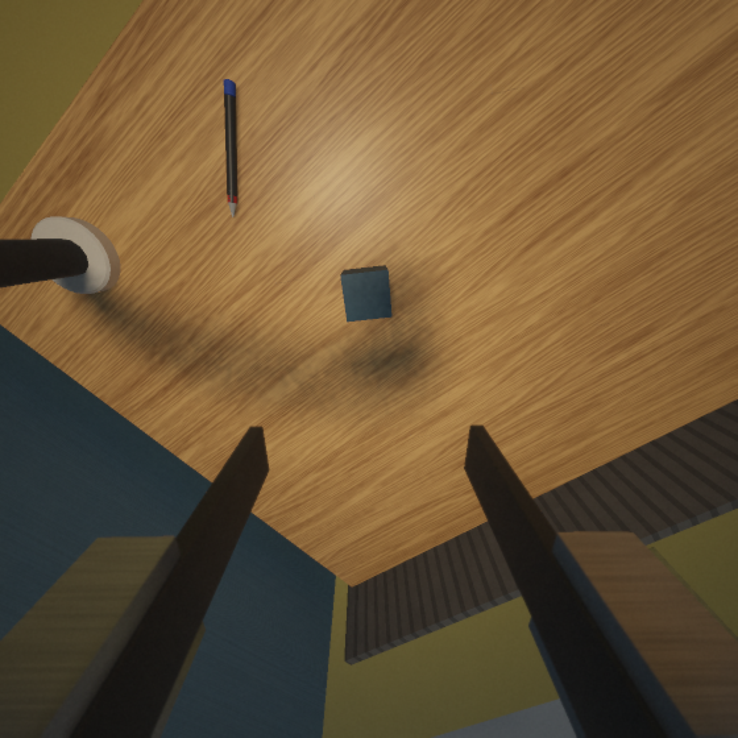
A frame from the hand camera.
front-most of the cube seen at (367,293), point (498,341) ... the cube seen at (367,293)
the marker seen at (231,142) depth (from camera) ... 32.5 cm
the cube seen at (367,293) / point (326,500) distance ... 41.1 cm
